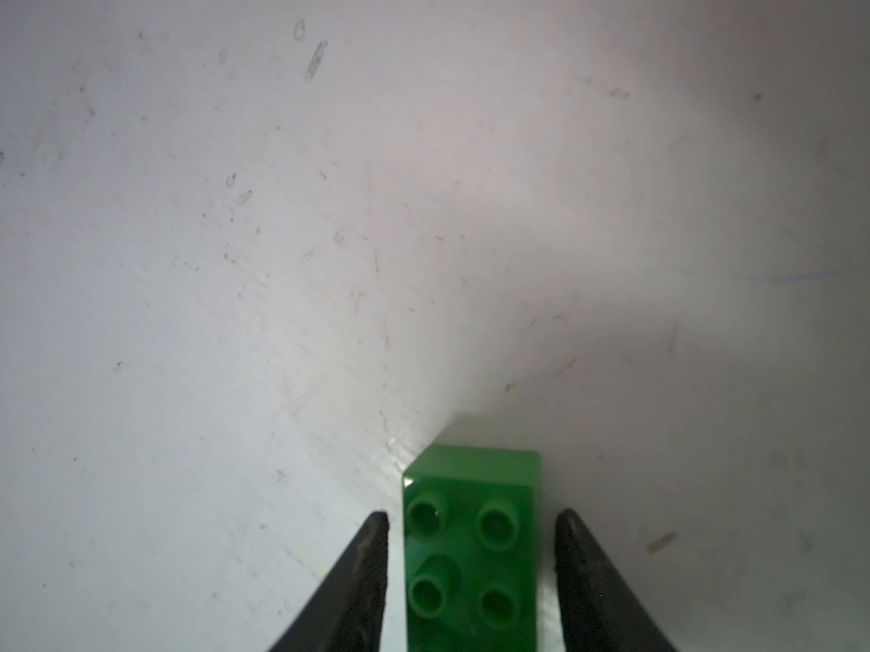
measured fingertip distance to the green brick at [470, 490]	2 cm
